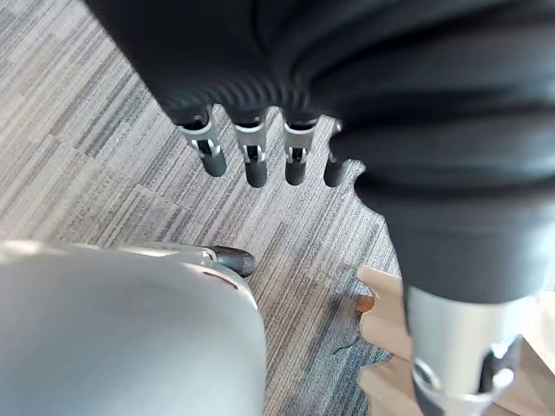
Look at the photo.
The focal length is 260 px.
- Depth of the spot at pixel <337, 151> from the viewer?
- About 6.7 cm.
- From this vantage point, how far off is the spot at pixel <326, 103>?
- About 6.4 cm.
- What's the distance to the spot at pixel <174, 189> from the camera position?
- About 53.6 cm.
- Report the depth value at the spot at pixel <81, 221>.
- About 49.4 cm.
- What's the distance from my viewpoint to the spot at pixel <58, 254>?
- About 13.4 cm.
